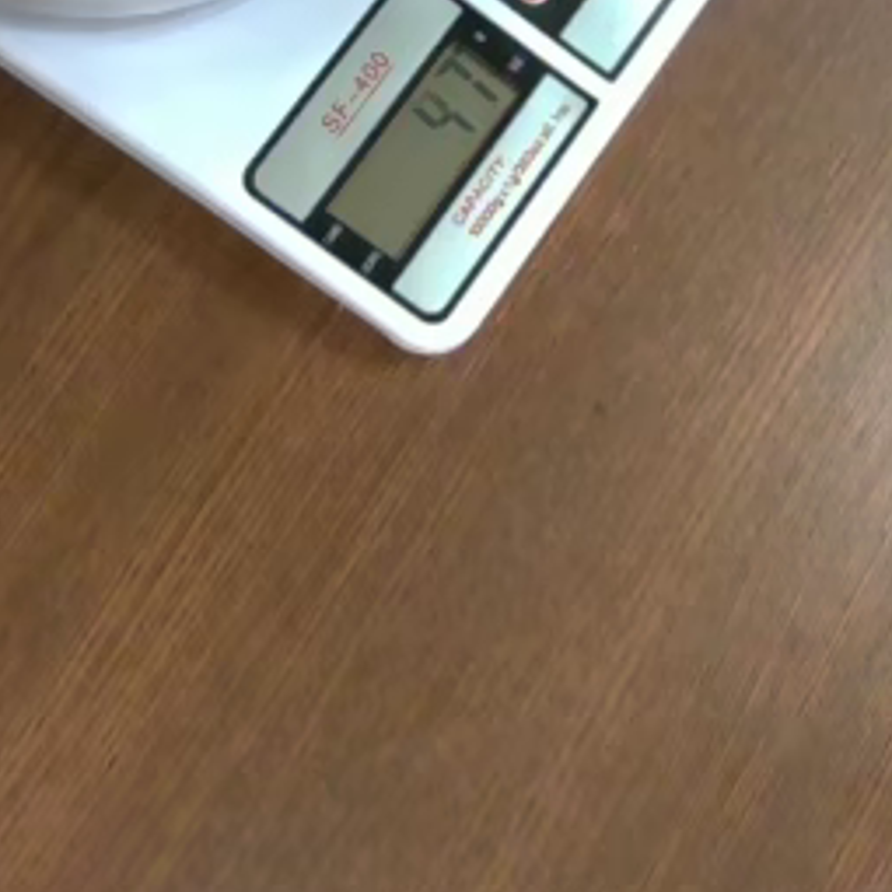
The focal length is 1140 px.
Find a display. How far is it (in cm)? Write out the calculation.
Pixel: (411, 169)
Edges: (362, 234), (487, 66)
Size in pixels = sqrt((487 - 362)^2 + (234 - 66)^2) = 209 px
Real size: about 5.0 cm
Depth = focal length * real size / size in pixels = 1140 * 5.0 / 209 = 27.3 cm
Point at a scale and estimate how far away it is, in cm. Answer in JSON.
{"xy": [355, 5], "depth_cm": 26.3}
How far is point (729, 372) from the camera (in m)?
0.278
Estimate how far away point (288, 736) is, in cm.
25.8
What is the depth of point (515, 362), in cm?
27.5
